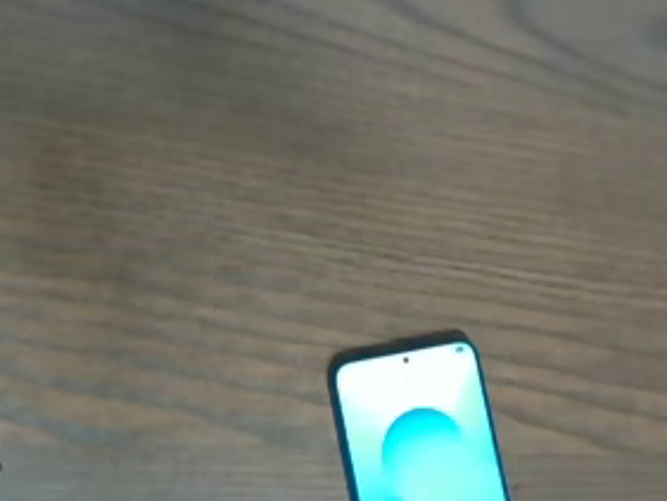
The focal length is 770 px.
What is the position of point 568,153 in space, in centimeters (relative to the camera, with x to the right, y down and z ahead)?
(12.7, -5.3, 42.9)

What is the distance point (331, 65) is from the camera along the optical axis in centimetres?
39.0

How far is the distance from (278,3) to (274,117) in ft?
0.199

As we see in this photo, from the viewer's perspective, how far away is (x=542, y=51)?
1.438 ft

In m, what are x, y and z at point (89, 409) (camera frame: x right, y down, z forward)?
(-0.102, 0.066, 0.314)

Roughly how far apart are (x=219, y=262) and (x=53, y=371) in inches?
3.38

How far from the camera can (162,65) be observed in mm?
360

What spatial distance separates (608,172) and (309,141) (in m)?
0.174

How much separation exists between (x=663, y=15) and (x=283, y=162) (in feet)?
0.869

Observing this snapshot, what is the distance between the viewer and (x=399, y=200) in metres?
0.387

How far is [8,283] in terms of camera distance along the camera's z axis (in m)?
0.314

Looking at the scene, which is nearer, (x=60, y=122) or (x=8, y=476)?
(x=8, y=476)

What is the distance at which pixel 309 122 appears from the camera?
1.243 feet

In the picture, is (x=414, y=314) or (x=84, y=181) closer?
(x=84, y=181)

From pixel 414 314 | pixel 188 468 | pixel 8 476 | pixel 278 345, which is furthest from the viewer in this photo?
pixel 414 314

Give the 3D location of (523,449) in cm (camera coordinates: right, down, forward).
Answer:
(9.3, 9.8, 37.9)

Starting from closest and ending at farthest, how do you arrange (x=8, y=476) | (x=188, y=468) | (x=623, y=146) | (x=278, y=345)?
(x=8, y=476), (x=188, y=468), (x=278, y=345), (x=623, y=146)

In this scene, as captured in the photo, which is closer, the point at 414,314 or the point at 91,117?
the point at 91,117

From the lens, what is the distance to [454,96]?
1.351 feet

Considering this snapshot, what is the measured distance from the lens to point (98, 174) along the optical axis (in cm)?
33.8

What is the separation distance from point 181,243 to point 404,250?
109 mm

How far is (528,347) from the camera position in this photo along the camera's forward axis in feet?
1.290

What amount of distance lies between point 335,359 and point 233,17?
0.565 feet
